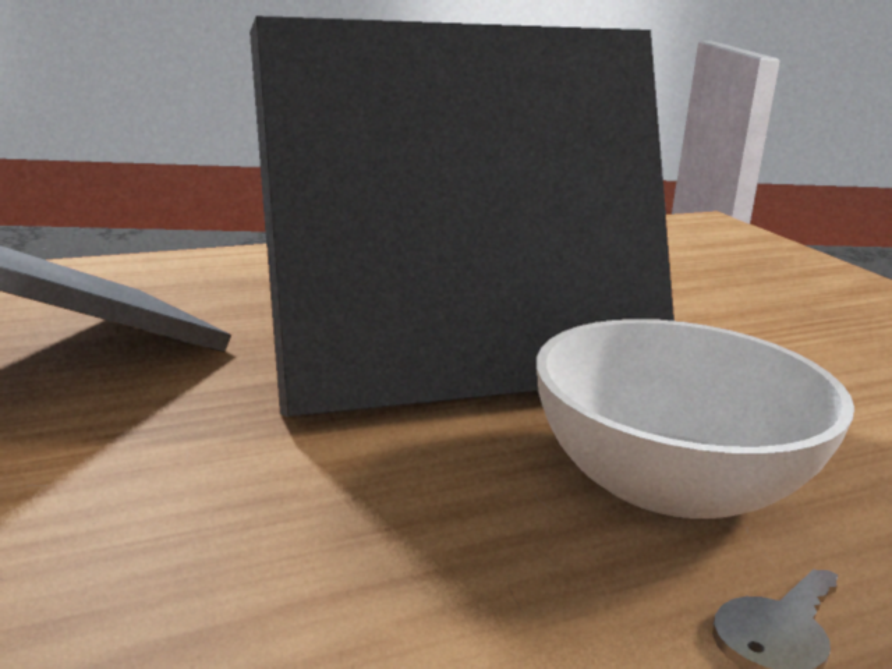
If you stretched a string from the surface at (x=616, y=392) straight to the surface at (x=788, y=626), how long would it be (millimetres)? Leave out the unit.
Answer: 108
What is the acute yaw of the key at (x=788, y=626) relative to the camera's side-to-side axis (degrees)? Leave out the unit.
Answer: 66
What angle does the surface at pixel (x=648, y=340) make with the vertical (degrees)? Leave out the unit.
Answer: 11
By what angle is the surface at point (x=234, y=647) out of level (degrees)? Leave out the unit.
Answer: 0
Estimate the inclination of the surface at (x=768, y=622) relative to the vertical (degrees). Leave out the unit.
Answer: 90
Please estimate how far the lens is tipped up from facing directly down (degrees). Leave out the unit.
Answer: 68
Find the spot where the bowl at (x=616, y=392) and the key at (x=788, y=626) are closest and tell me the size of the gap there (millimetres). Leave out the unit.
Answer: 20
